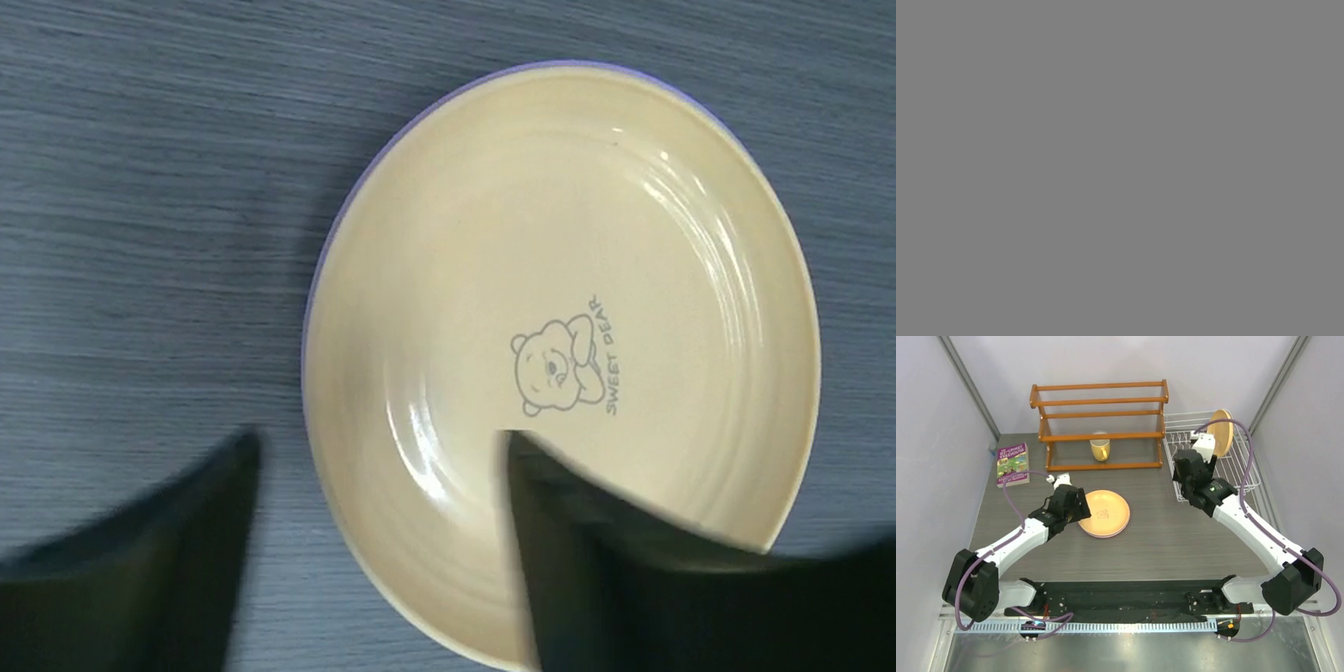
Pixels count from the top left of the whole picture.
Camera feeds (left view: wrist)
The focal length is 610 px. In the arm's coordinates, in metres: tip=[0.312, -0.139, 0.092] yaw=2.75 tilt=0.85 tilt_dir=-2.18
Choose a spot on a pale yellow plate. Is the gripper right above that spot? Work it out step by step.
Pale yellow plate: at (572, 348)
Where the gripper would land: (356, 419)
Gap right in the image ~ 0.082 m
Gap up in the image ~ 0.021 m
Image right, in the arm's axes = (cos(yaw), sin(yaw)) = (cos(2.75), sin(2.75)) = (-0.924, 0.382)
Image up, in the arm's axes = (-sin(yaw), cos(yaw)) = (-0.382, -0.924)
Move = gap right * image right + gap up * image up = 0.082 * (-0.924, 0.382) + 0.021 * (-0.382, -0.924) = (-0.084, 0.012) m
Goal = tip + move = (0.312, -0.139) + (-0.084, 0.012) = (0.228, -0.127) m
Distance to move = sqrt((-0.084)**2 + 0.012**2) = 0.085 m
Lined up (within 0.02 m)? 0.085 >= 0.02, so no
